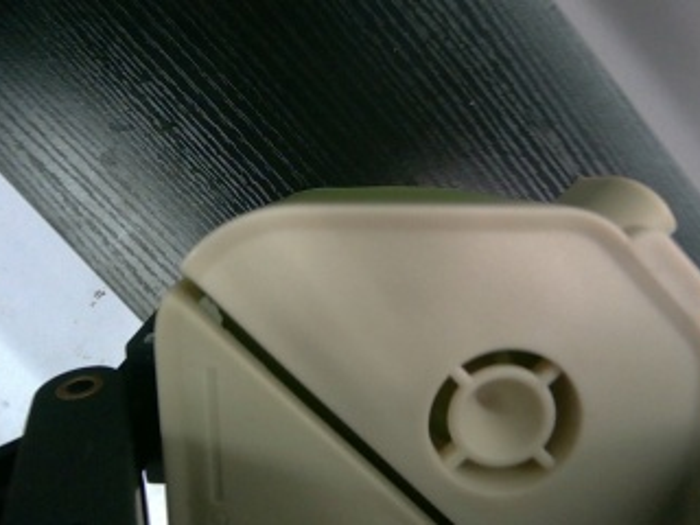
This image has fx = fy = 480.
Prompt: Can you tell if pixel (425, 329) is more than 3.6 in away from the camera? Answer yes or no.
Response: No.

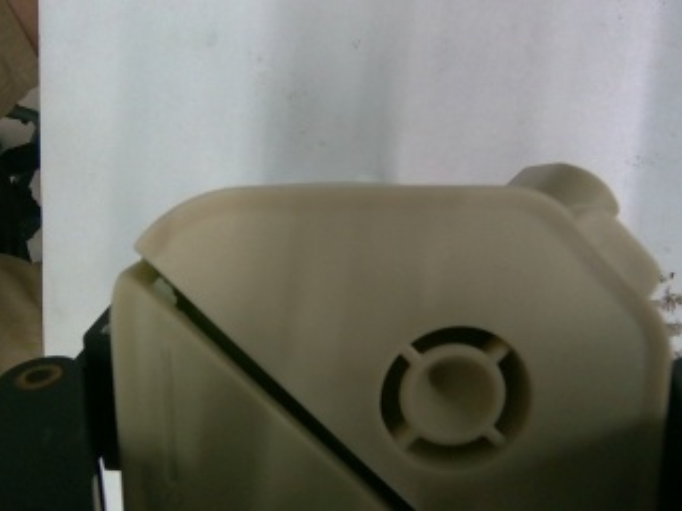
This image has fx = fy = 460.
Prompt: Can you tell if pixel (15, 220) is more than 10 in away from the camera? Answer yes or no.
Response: Yes.

